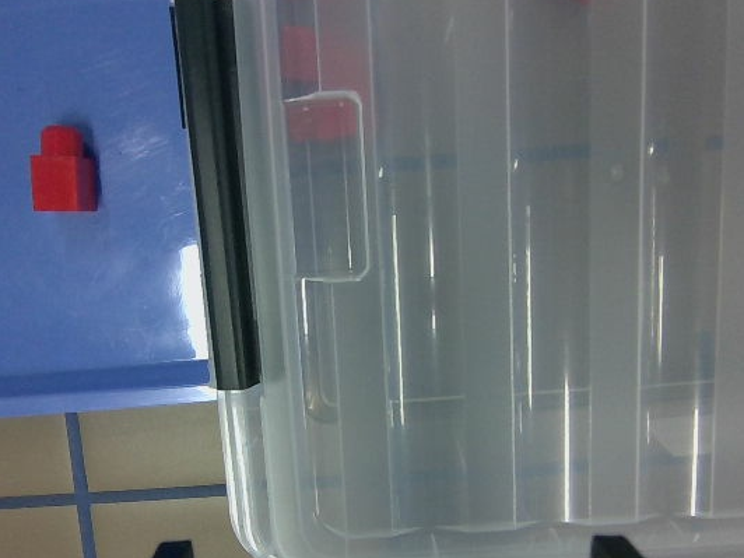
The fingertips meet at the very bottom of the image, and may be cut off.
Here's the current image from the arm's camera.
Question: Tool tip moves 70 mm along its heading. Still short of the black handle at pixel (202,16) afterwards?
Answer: Yes

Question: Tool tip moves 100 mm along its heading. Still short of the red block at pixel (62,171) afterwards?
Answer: Yes

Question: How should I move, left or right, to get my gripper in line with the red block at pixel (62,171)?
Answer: left

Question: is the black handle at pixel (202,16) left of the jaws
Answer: Yes

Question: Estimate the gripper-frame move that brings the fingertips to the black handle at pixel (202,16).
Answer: 71 mm to the left, 172 mm up and 134 mm forward

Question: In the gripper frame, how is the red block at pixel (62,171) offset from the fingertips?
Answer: 196 mm to the left, 124 mm up and 281 mm forward

